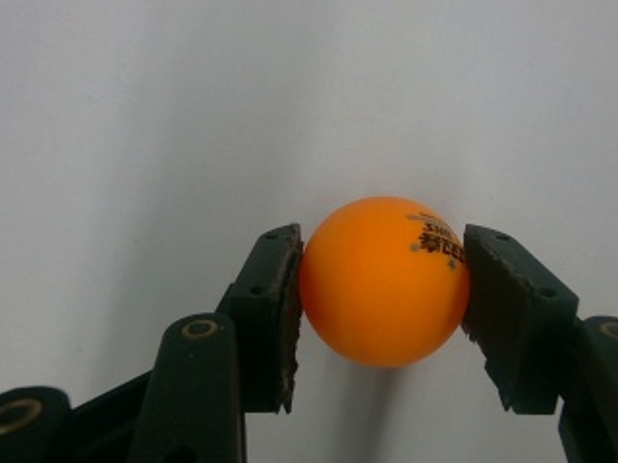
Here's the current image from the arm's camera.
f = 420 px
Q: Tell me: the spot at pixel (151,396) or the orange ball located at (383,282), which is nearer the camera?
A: the spot at pixel (151,396)
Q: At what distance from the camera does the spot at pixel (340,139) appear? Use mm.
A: 149 mm
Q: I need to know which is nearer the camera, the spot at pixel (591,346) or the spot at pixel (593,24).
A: the spot at pixel (591,346)
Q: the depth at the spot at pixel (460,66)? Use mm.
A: 142 mm
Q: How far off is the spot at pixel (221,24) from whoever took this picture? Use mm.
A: 163 mm
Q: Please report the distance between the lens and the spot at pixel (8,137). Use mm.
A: 179 mm
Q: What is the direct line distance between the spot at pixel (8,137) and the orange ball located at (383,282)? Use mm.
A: 176 mm
